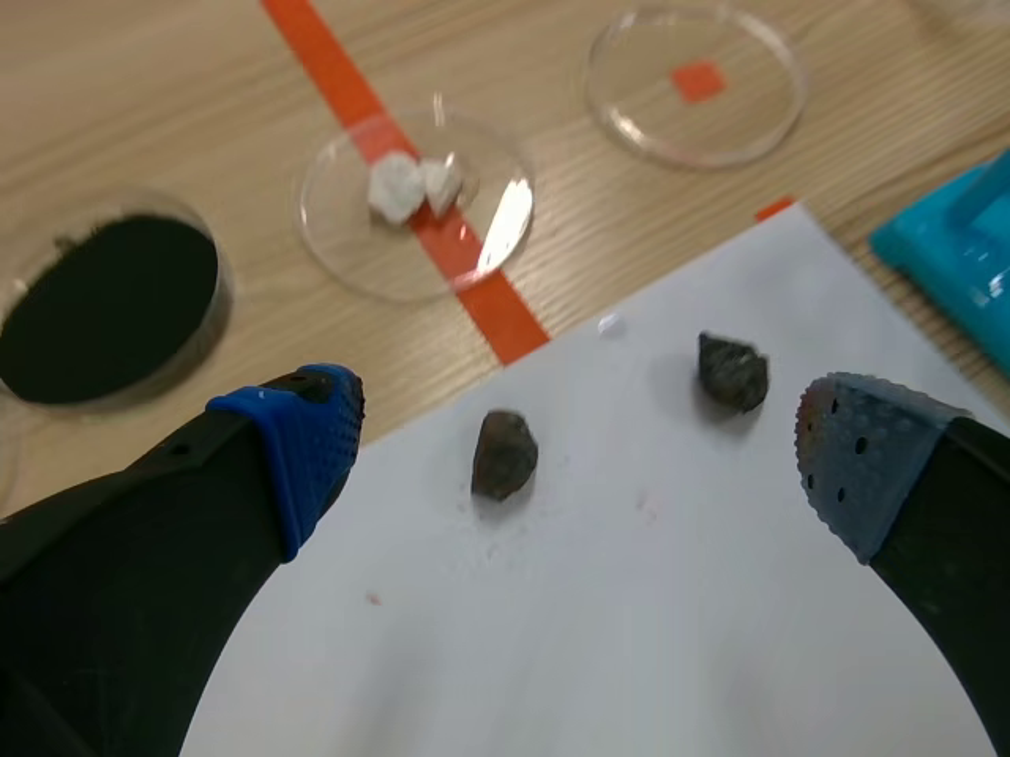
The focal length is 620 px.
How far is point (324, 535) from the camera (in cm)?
19.4
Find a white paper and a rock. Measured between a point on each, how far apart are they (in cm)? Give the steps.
White paper: pixel (665, 606), depth: about 18.6 cm
Rock: pixel (507, 445), depth: about 18.4 cm
Gap across the image: about 6.8 cm
Depth gap = 18.6 - 18.4 = 0.2 cm
Straight-line distance = sqrt(gap across the image^2 + depth gap^2) = sqrt(6.8^2 + 0.2^2) = 6.8 cm
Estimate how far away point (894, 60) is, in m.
0.273
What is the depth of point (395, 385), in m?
0.213
